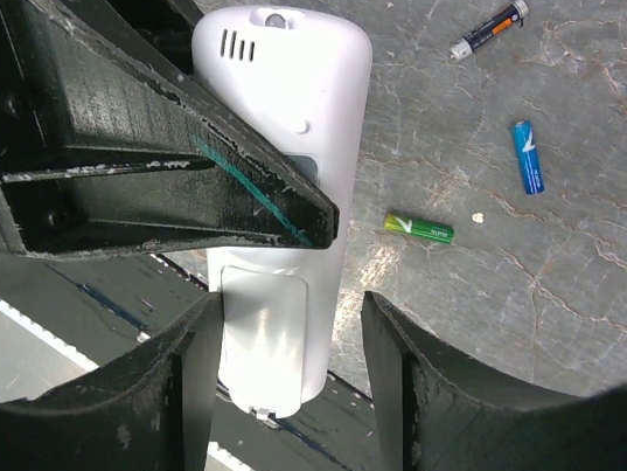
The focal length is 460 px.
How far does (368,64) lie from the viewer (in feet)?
0.373

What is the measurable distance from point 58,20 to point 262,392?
12.7 cm

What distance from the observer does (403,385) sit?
0.309 ft

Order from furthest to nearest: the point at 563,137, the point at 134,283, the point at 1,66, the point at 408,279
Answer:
the point at 134,283
the point at 408,279
the point at 563,137
the point at 1,66

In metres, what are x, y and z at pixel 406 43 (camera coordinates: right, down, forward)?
(0.054, -0.110, 0.266)

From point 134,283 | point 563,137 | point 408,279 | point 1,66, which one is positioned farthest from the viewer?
point 134,283

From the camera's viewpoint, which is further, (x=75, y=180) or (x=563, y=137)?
(x=563, y=137)

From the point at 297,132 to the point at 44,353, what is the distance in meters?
0.362

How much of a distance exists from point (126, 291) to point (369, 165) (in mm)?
204

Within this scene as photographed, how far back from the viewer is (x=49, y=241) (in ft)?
0.387

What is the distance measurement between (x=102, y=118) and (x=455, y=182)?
224 millimetres

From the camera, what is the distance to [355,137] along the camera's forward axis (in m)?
0.120

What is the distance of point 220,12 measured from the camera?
0.360 feet

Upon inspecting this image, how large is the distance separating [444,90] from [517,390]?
0.229 meters

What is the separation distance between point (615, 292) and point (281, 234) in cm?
26.1

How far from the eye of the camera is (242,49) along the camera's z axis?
0.105 m

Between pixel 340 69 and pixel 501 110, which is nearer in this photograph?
pixel 340 69

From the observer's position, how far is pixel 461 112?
27.2 centimetres

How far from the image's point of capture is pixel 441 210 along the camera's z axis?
29.0cm

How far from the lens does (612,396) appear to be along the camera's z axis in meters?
0.039

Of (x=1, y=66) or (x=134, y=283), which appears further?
(x=134, y=283)

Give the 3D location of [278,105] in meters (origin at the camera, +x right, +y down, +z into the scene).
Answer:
(-0.008, -0.031, 0.108)

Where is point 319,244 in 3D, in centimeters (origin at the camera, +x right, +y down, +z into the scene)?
(0.1, 0.2, 12.0)
